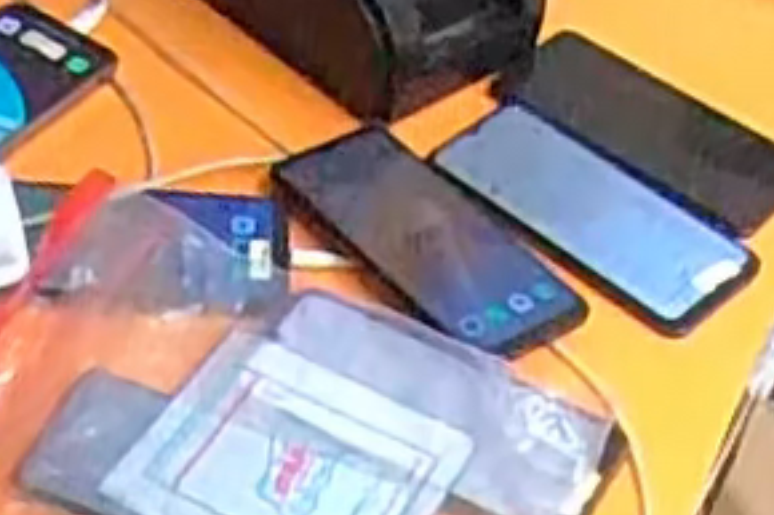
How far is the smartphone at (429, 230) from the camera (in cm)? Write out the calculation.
Edges: (320, 145), (542, 346)
True size parallel to the image plane ~ 14.7 cm
Size in the image = sqrt((542 - 320)**2 + (346 - 145)**2) = 299 px
Focal length ~ 1550 px
Distance from the camera = focal length * true size / size in the image = 1550 * 14.7 / 299 = 76.2 cm
